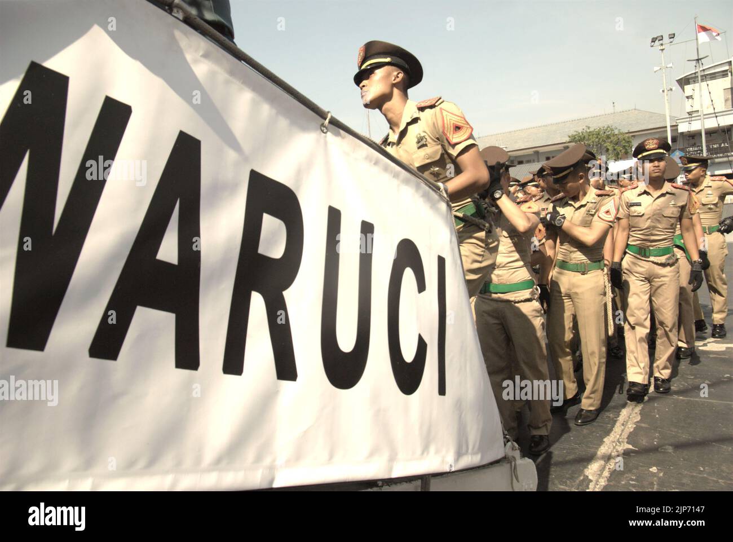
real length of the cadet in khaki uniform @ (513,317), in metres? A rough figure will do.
1.7 m

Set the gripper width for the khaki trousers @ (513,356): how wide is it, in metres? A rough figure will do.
0.3 m

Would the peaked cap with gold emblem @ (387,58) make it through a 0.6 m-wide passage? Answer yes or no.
Yes

